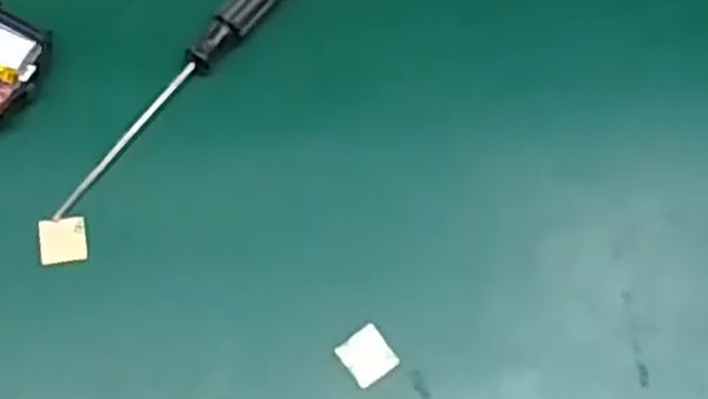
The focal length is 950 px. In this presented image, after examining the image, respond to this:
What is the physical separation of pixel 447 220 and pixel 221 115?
8.6cm

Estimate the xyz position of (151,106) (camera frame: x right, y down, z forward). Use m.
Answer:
(-0.071, -0.033, 0.329)

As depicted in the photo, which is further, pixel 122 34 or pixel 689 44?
pixel 689 44

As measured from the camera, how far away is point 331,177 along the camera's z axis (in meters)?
0.34

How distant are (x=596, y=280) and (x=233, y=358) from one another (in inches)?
4.86

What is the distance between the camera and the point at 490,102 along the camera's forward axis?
1.191 feet

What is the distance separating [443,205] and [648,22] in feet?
0.38

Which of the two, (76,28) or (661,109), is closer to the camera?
(76,28)

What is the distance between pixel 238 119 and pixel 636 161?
14.2 cm

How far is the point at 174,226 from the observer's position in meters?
0.32

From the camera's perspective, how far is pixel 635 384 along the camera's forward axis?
32.2cm

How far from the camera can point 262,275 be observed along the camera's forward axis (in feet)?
1.04

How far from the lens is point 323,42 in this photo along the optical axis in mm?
351

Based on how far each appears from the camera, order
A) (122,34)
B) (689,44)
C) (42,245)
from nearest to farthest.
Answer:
(42,245), (122,34), (689,44)

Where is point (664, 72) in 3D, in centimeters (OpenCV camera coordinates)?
(11.3, -4.7, 37.6)

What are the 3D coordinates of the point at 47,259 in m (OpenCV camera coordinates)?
(-0.102, 0.020, 0.306)

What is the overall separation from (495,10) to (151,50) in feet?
0.44

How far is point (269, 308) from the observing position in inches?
12.34

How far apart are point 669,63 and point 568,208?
0.08 metres

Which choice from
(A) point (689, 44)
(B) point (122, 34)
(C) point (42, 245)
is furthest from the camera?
(A) point (689, 44)

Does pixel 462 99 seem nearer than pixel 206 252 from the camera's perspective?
No

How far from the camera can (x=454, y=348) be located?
0.32 meters

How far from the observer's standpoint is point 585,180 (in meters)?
0.35
